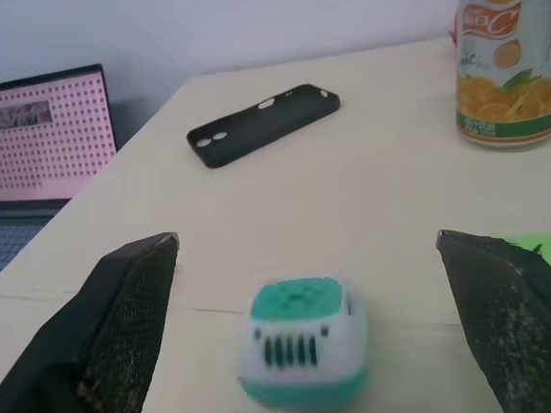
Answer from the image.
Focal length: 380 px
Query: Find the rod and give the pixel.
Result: not in this picture
